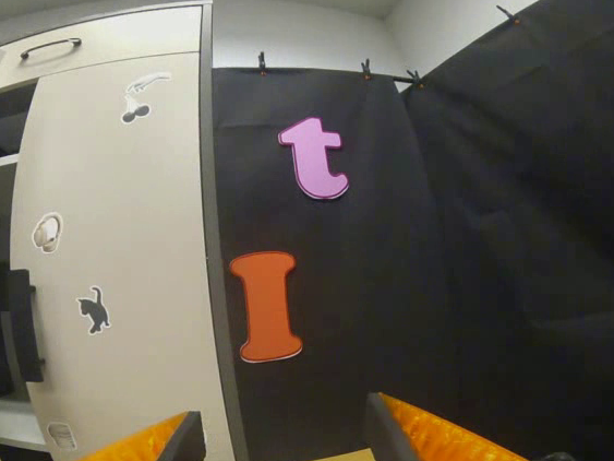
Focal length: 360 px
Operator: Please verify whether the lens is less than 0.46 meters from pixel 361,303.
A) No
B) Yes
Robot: A
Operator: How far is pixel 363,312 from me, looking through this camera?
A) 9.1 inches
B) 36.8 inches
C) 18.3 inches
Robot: B
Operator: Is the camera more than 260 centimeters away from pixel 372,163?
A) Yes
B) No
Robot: B
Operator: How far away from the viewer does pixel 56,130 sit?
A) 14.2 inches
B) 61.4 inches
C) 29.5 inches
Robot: A
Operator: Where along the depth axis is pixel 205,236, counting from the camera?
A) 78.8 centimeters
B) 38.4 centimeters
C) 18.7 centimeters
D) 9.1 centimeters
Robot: B
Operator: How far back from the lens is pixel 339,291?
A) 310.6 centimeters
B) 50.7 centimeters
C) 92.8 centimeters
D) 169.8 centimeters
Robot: C
